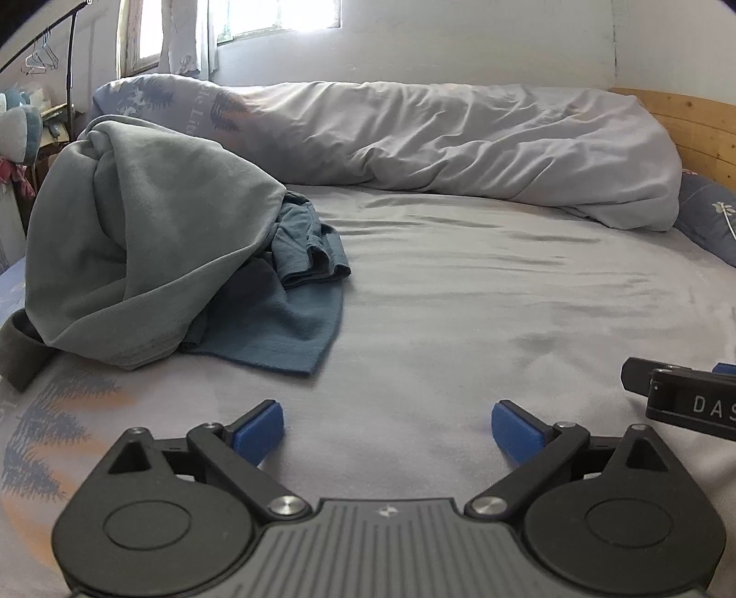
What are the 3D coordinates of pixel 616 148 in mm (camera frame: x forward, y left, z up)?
(477, -432, 327)

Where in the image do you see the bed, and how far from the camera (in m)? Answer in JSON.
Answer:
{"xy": [460, 284], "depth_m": 0.273}

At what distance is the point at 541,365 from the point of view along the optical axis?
0.193 meters

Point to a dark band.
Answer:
[21, 350]

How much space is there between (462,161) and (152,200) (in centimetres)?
48.9

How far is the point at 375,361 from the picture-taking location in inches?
7.68

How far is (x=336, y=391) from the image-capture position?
17.6 cm

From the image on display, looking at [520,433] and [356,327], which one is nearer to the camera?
[520,433]

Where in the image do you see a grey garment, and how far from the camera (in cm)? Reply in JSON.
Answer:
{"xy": [138, 229], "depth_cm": 18.1}

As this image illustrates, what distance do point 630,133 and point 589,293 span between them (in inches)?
22.66

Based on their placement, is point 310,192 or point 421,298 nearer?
point 421,298

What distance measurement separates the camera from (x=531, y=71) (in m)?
0.959

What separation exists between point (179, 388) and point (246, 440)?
0.090 metres

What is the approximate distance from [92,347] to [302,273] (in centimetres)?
16.7

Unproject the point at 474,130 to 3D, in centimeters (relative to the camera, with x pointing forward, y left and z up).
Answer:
(62.9, -18.7, 40.5)

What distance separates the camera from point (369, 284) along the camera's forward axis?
27.1cm

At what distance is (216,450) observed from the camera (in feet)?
0.261

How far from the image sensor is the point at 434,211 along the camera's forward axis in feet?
1.463

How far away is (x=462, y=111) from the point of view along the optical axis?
65.2 cm

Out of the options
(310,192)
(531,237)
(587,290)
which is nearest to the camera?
(587,290)

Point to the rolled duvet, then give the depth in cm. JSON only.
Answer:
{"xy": [437, 137], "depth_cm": 60.6}
